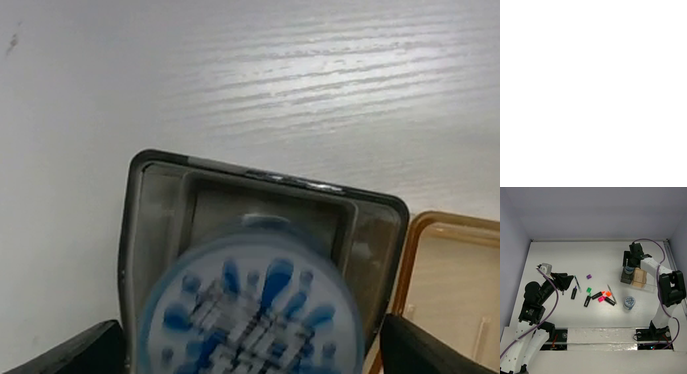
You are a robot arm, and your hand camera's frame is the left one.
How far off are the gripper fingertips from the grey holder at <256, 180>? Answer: It's 42 millimetres.
